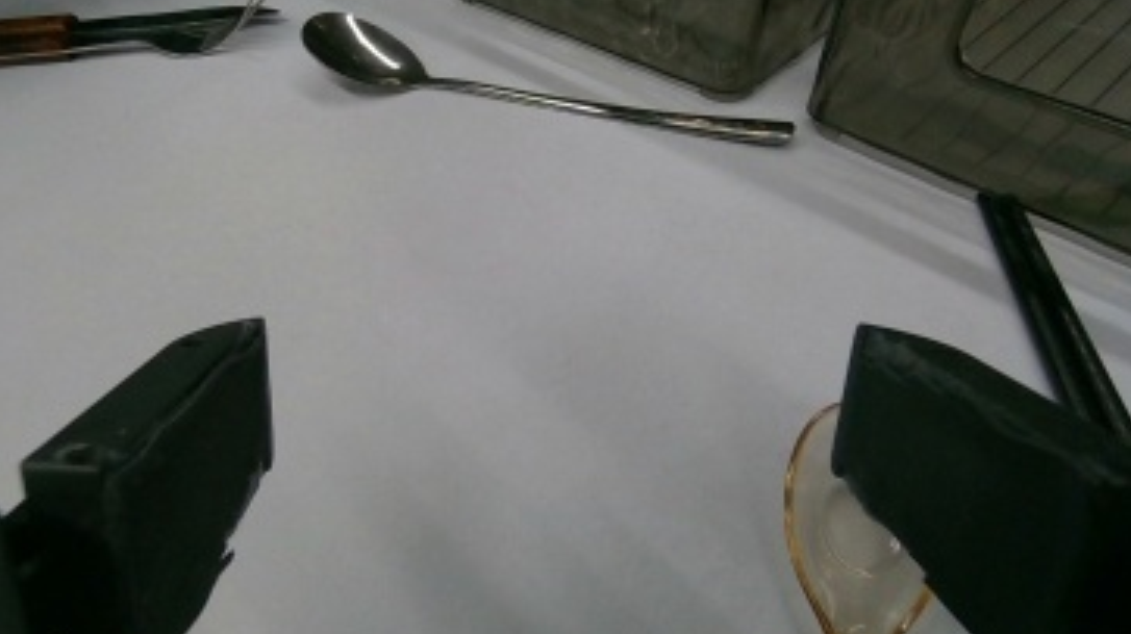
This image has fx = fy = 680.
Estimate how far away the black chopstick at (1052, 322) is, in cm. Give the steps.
True size ≈ 1.2 cm
Edge pixels: (1031, 334), (1076, 311)
Size in pixels = √((1076 − 1031)² + (334 − 311)²) = 51 px
Distance = focal length × true size / size in pixels = 680 × 1.2 / 51 = 16.0 cm
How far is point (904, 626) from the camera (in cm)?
11.7
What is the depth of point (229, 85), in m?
0.28
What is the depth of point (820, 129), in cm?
21.2
